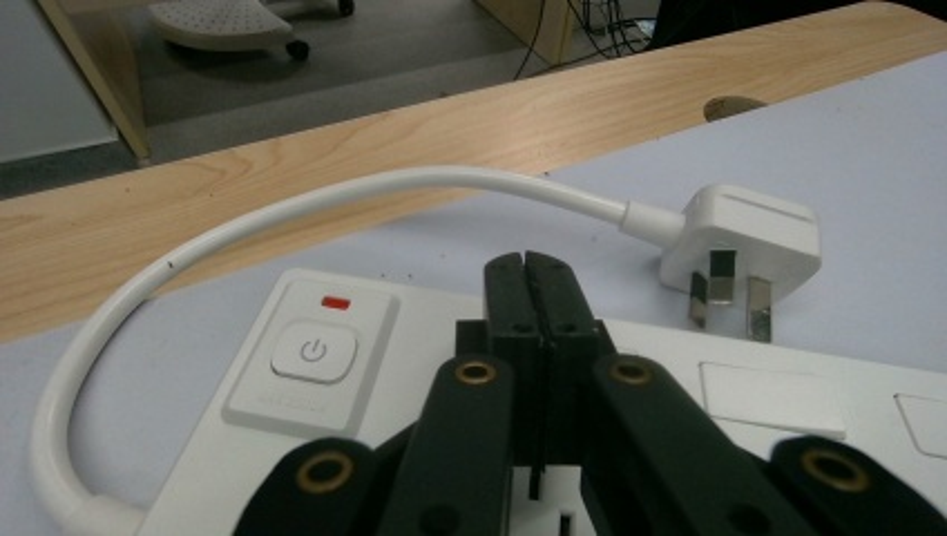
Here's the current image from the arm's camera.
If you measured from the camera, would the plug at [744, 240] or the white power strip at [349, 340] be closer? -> the white power strip
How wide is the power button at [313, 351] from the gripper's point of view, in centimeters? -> 1.8 centimeters
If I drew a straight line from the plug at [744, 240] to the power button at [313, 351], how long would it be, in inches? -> 4.5 inches
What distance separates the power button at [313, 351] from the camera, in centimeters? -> 10.8 centimeters
